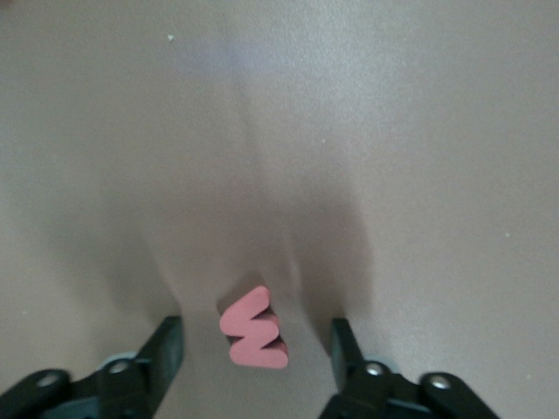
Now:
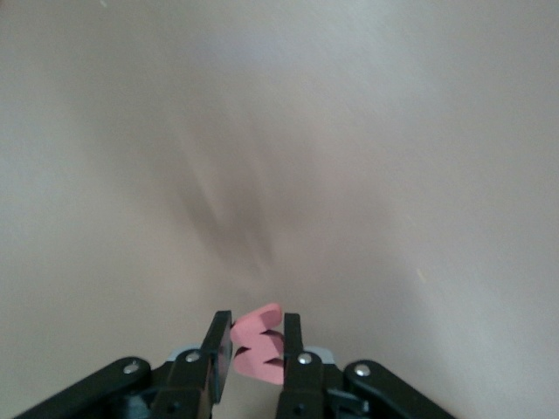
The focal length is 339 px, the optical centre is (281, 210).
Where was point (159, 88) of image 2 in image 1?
[226, 159]
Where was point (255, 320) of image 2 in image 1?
moved
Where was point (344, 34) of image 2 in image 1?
[482, 139]
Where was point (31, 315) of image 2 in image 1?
out of view
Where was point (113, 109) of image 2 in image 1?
[152, 174]
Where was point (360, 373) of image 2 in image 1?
on the gripper
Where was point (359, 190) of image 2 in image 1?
[465, 327]
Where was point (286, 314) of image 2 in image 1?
on the gripper
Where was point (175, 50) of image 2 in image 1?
[259, 115]
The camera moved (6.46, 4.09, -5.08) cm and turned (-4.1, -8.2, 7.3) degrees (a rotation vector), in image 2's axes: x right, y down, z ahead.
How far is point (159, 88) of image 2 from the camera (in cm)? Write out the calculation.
Same point in image 1: (226, 159)
Lens distortion: small
Corrected for the turn = (226, 159) rotated by (4.1, 8.2, -7.3) degrees = (267, 139)
Disparity in x = 267 - 159 = 108 px
Pixels from centre = 267 - 281 = -14 px
Depth = (focal length × move right - pixels from centre × move ahead) / disparity = (339 × 6.46 - (-14) × (-5.08)) / 108 = (2189.94 - 71.12) / 108 = 2118.82 / 108 = 19.6 cm
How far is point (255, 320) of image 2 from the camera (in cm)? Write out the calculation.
Same point in image 1: it moved, so can't triangulate
Depth by eye ≈ 14.1 cm
